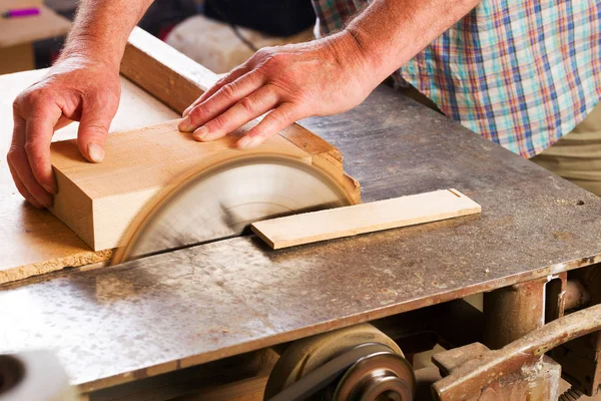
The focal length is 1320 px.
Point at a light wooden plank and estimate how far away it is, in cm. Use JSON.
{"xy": [135, 174], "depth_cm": 123.3}
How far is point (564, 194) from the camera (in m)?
1.37
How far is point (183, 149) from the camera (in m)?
1.28
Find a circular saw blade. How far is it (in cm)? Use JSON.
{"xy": [228, 202], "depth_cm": 124.0}
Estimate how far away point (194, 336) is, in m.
1.10
